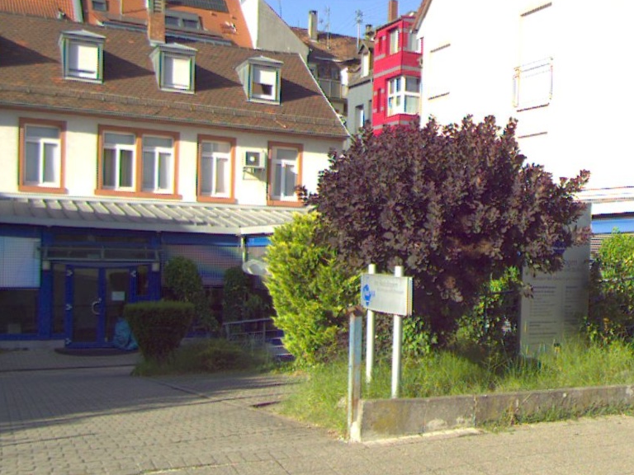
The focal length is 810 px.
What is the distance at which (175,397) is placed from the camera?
31.8 feet

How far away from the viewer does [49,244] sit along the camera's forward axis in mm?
22438

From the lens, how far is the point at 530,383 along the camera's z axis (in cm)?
691

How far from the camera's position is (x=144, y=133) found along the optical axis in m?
27.6

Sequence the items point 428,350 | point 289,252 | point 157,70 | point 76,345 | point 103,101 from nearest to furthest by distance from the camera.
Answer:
point 428,350, point 289,252, point 76,345, point 103,101, point 157,70

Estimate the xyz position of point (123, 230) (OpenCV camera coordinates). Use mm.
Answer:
(-5099, -167, 22995)

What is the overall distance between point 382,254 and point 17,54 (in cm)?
2307

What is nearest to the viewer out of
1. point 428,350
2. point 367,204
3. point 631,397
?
point 631,397

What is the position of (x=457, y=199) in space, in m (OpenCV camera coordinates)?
(1.38, -0.35, 7.83)

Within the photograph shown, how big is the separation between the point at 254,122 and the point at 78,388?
17485mm

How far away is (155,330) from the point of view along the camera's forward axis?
15896 millimetres

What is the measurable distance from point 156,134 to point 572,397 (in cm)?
2260

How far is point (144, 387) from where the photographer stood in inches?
459

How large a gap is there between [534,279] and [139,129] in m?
20.7

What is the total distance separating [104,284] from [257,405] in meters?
19.2

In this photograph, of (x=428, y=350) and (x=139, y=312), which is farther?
(x=139, y=312)

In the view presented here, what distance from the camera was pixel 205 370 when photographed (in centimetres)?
1503

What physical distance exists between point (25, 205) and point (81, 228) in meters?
2.07

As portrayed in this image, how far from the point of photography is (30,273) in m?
22.4

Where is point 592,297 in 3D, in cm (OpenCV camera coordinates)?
(318, 66, 903)

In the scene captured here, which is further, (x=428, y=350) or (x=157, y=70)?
(x=157, y=70)

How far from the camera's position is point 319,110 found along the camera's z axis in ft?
98.2
